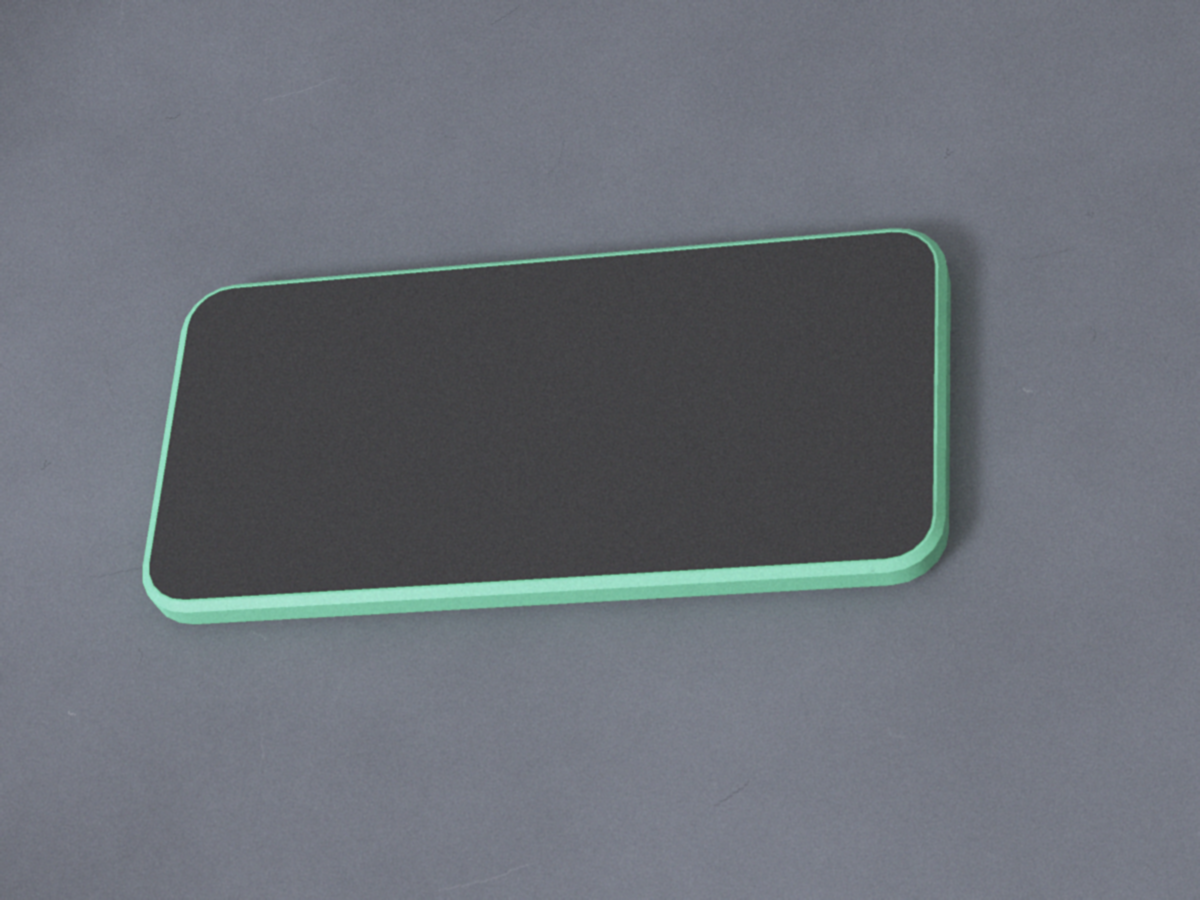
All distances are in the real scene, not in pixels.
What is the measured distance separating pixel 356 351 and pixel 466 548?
5.5cm

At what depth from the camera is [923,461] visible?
0.55 m

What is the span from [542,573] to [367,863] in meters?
0.06

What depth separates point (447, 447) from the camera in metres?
0.58

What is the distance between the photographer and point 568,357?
0.58m

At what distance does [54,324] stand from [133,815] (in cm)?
12.2

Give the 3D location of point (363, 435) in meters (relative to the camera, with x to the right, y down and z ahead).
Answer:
(-0.047, -0.003, 0.587)

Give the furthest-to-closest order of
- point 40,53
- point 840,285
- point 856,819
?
point 40,53
point 840,285
point 856,819

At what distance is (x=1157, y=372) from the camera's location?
0.56 metres

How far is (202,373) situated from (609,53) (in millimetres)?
113

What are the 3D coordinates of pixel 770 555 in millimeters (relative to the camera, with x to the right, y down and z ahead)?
(32, 20, 550)

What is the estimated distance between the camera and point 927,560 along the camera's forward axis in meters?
0.55

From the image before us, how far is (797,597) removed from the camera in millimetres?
554

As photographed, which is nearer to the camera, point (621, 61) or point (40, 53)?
point (621, 61)

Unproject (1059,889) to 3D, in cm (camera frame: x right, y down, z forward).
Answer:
(8.0, 7.7, 51.2)

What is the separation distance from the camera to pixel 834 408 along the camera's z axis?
0.56 meters

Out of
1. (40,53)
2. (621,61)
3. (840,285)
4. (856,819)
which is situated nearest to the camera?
(856,819)

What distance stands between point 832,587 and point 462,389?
8.8 centimetres

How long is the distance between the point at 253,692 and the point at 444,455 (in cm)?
6.0

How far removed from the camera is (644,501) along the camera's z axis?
56.3cm

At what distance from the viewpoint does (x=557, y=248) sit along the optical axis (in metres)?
0.61

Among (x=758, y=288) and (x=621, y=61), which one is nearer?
(x=758, y=288)

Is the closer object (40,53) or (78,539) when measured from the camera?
(78,539)
